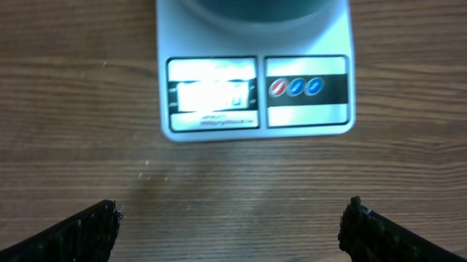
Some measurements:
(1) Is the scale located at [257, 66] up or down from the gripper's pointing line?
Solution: up
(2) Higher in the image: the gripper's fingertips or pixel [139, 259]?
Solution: the gripper's fingertips
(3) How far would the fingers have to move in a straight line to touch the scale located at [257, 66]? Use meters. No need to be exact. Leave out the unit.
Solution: 0.12
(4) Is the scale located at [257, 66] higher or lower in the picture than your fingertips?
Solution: higher
